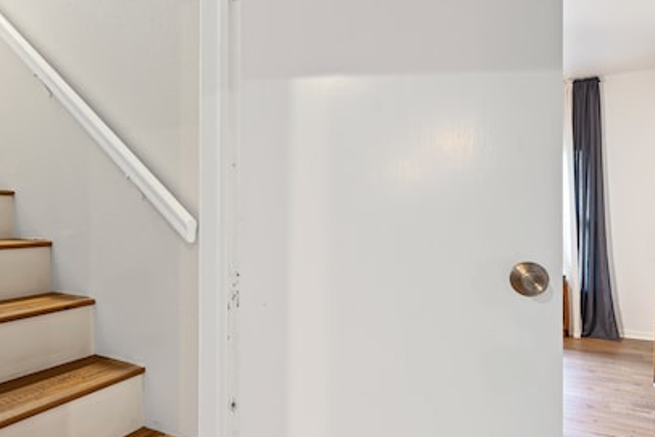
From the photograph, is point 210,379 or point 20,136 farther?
point 20,136

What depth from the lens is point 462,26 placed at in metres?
1.21

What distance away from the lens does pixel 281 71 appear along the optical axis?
1334 mm

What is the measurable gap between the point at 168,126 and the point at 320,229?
2.58 feet

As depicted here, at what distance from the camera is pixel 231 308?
1424 mm

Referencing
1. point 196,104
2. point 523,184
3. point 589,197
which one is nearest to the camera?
point 523,184

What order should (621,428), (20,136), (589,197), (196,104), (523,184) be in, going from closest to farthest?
(523,184), (196,104), (20,136), (621,428), (589,197)

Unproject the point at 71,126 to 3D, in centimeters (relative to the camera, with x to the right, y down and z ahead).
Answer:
(-101, -36, 193)

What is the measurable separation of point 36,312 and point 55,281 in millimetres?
376

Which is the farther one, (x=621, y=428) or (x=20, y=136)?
(x=621, y=428)

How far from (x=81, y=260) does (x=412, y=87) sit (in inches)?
55.9

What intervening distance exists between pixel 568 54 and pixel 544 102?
3886 mm

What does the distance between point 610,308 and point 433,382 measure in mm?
4766

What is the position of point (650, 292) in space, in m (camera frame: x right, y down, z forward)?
(2.95, 0.68, 5.35)

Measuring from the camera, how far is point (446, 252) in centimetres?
123

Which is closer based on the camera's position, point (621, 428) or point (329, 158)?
point (329, 158)

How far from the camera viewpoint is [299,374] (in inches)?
52.4

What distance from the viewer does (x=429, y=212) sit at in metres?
1.24

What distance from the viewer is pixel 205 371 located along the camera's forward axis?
1.44 meters

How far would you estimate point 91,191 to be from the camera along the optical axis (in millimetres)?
1895

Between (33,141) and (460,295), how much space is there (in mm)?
1792

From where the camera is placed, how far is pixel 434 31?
1223mm

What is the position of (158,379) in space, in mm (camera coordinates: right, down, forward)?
(-596, 567, 1784)
